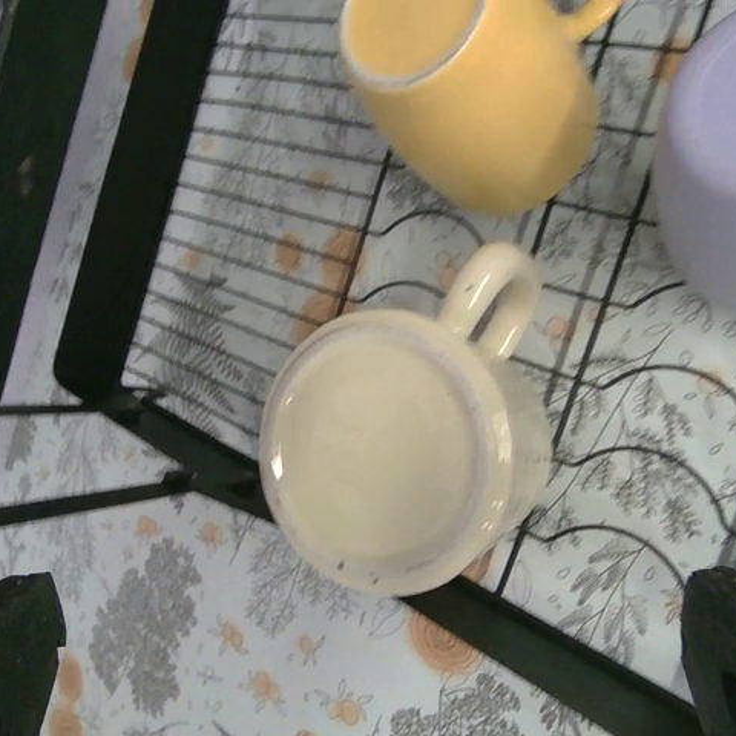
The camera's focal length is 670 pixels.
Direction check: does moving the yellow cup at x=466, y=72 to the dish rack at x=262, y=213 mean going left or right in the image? Left.
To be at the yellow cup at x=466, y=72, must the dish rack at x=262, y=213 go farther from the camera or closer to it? Closer.
